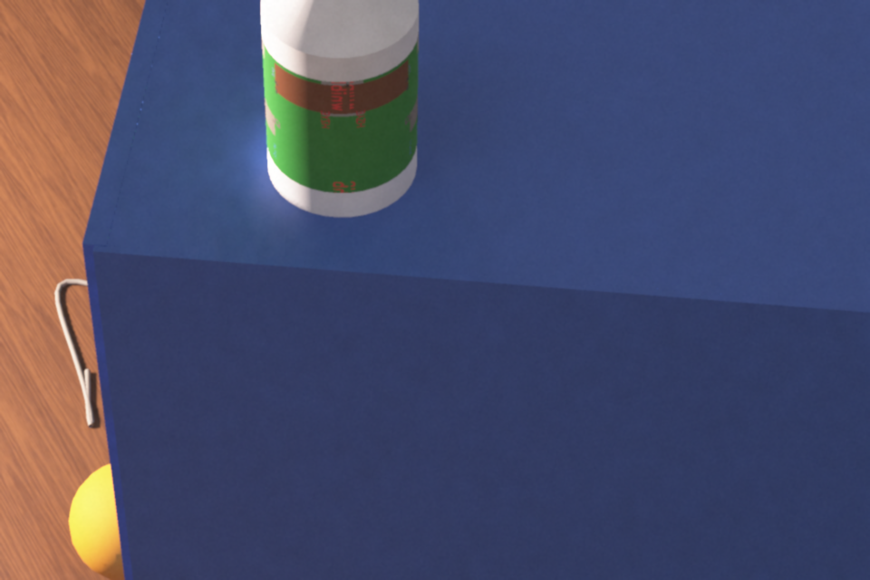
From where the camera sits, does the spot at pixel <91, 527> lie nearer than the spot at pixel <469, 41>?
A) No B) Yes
A
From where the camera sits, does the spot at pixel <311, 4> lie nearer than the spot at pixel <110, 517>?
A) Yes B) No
A
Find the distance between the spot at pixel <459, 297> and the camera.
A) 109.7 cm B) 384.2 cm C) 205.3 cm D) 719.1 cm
A
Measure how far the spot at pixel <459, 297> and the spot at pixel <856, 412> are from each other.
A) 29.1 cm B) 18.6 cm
B
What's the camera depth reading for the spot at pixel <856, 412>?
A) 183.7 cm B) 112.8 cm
B
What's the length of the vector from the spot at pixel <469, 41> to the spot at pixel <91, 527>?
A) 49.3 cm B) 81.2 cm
A
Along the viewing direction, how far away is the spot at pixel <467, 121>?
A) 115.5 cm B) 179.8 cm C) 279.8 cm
A
